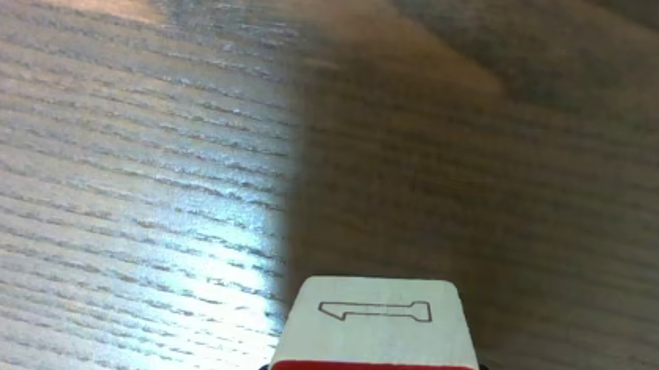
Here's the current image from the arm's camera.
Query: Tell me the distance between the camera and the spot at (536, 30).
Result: Roughly 8.5 centimetres.
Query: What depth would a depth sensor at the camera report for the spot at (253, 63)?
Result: Roughly 9.3 centimetres.
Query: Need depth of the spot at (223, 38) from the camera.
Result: Roughly 9.3 centimetres.
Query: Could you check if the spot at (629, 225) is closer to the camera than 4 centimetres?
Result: No.
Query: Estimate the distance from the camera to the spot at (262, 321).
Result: Roughly 10.3 centimetres.
